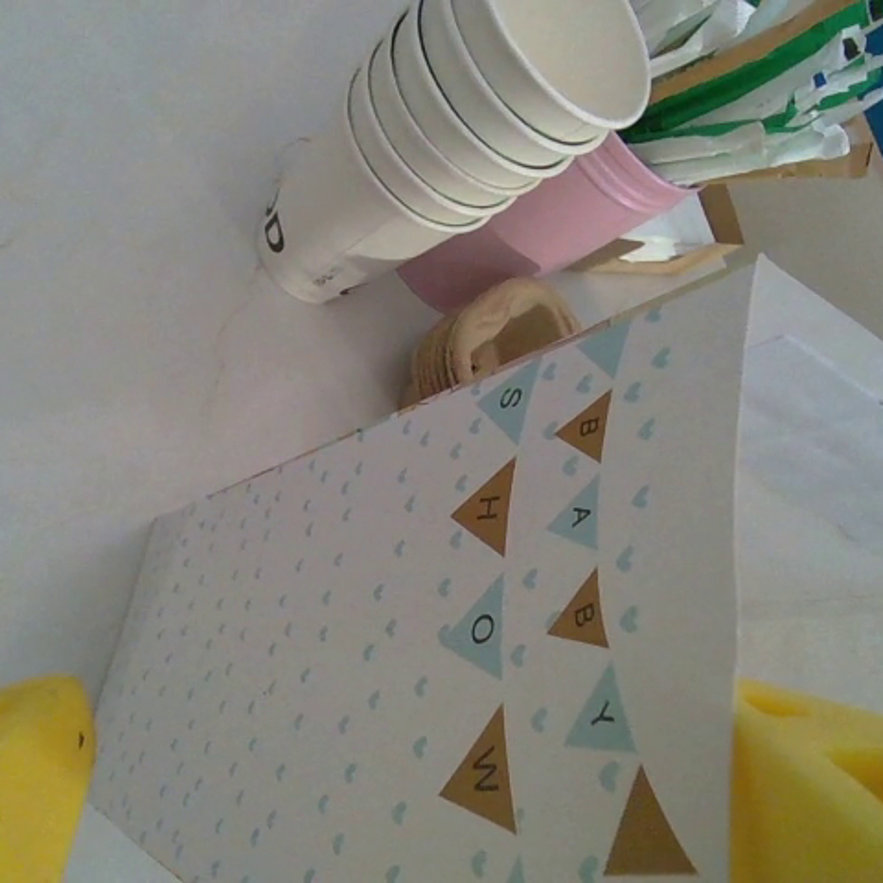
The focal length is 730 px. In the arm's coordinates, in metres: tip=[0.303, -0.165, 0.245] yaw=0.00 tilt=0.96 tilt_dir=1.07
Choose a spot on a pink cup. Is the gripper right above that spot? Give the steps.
Pink cup: at (580, 210)
Going straight down, the gripper lands at: (36, 709)
Offset right in the image ≈ 0.199 m
Offset up in the image ≈ 0.229 m
Image right, in the arm's axes = (cos(yaw), sin(yaw)) = (cos(0.00), sin(0.00)) = (1.000, 0.000)
Image up, in the arm's axes = (-sin(yaw), cos(yaw)) = (0.000, 1.000)
Move = offset right × image right + offset up × image up = 0.199 × (1.000, 0.000) + 0.229 × (0.000, 1.000) = (0.199, 0.229) m
Goal = tip + move = (0.303, -0.165) + (0.199, 0.229) = (0.502, 0.064) m
Distance to move = √(0.199² + 0.229²) = 0.303 m
Lined up (within 0.02 m)? 0.303 ≥ 0.02, so no
